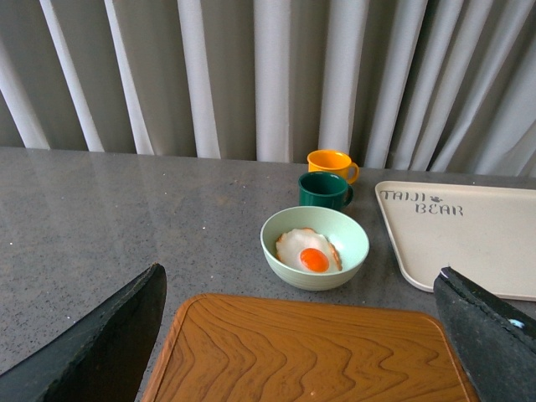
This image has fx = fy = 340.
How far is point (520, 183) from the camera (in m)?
0.652
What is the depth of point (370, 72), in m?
0.612
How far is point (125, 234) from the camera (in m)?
0.497
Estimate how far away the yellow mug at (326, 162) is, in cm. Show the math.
Physical span ~ 9.8 cm
Edges: (307, 156), (358, 172)
Apparent span = sqrt((358 - 307)**2 + (172 - 156)**2) = 53 px
Distance from the camera = focal length * physical span / apparent span = 340 * 9.8 / 53 = 62.9 cm
